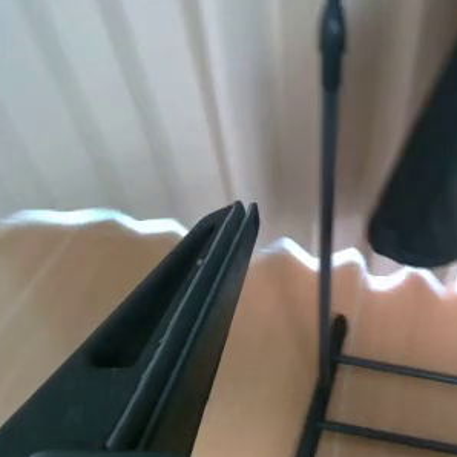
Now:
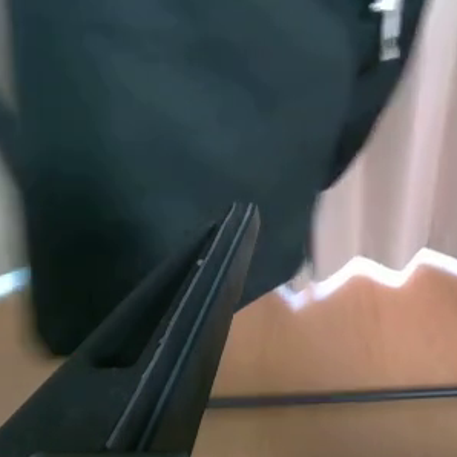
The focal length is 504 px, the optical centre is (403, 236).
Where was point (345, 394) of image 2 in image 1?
out of view
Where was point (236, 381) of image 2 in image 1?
[390, 350]
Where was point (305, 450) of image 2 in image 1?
[441, 419]
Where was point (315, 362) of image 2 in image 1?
[453, 348]
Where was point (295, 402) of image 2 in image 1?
[435, 378]
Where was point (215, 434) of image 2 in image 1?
[368, 389]
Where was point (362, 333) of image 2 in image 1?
out of view
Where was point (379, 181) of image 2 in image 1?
out of view
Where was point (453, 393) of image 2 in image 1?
out of view
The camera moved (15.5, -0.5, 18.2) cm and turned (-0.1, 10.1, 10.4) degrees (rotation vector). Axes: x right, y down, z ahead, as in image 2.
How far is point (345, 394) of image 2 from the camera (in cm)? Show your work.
Match in image 1: out of view, so can't triangulate
Depth by eye ≈ 111.1 cm
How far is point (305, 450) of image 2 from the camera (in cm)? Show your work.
Match in image 1: (441, 419)
Lens distortion: small
Corrected for the turn = (441, 419) rotated by (0.1, -10.1, -10.4) degrees = (385, 416)
Parallax in x = 385 - 305 = 80 px
Pixels from centre = 385 - 403 = -18 px
Depth = (focal length * move right - pixels from centre * move ahead) / parallax = (504 * 15.5 - (-18) * 18.2) / 80 = (7812 - (-327.6)) / 80 = 8139.6 / 80 = 101.7 cm
